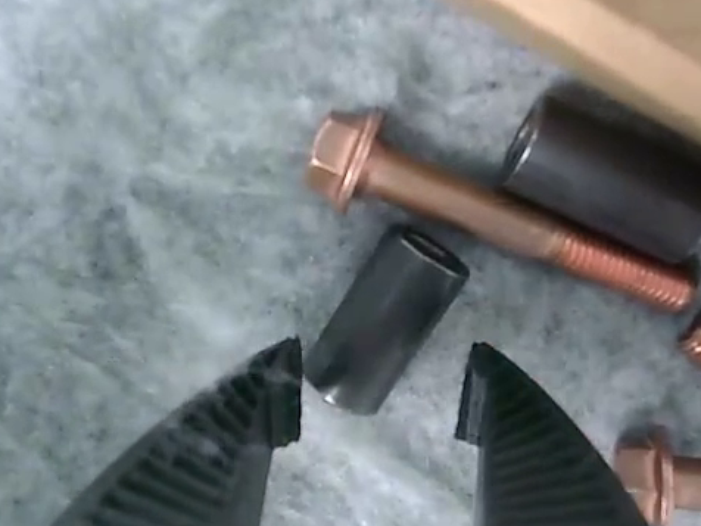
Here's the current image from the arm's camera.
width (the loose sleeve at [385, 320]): 1.7 cm
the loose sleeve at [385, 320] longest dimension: 3.8 cm
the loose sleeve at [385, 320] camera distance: 12.5 cm
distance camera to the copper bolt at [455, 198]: 12.3 cm
